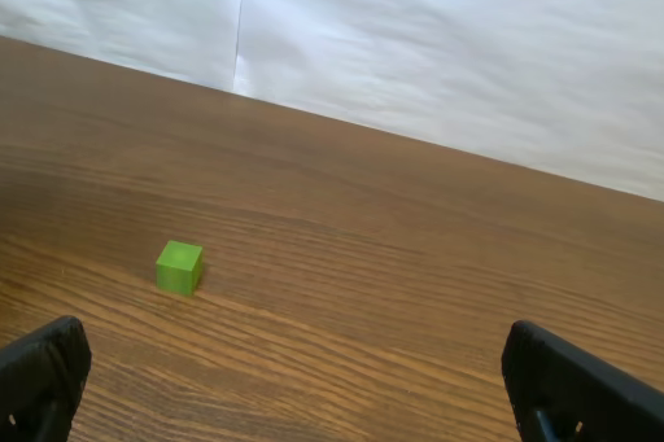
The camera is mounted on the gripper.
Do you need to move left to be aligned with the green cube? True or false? True.
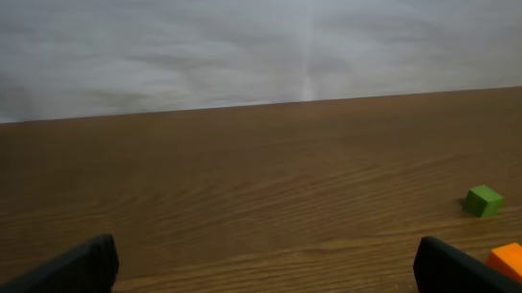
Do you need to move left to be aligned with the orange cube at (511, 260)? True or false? False.
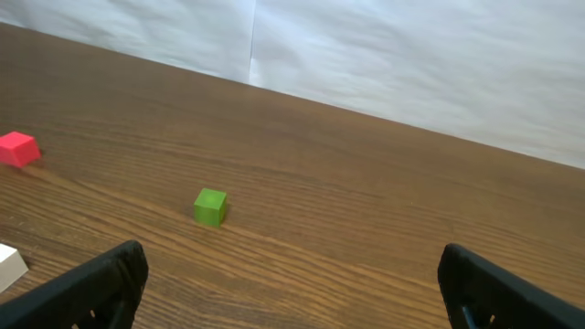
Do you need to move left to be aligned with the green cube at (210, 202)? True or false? True.
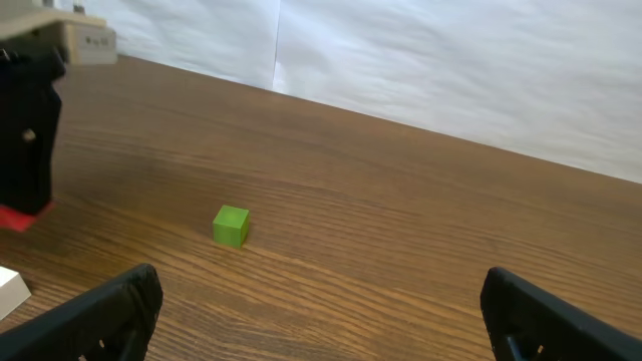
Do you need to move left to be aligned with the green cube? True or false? True.
